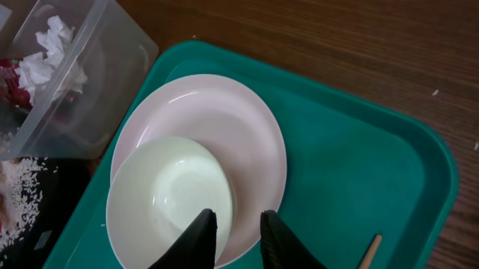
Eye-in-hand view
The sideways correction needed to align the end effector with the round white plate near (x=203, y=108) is 0.036 metres left.
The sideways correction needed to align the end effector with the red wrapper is 0.290 metres left.
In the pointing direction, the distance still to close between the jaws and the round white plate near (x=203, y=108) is 0.169 metres.
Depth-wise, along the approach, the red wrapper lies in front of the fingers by 0.229 metres.
